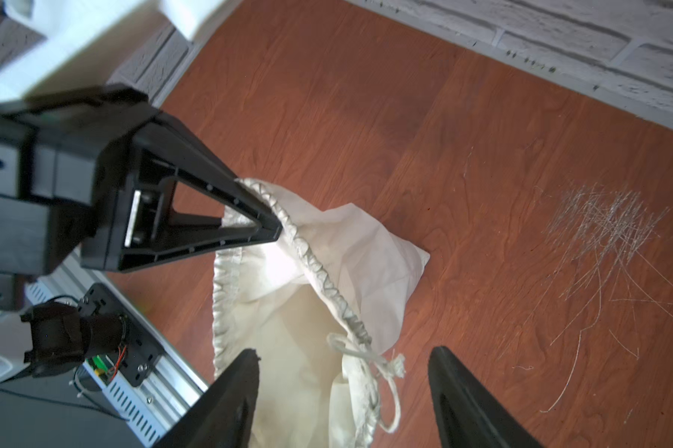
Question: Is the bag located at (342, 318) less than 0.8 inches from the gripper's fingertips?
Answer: No

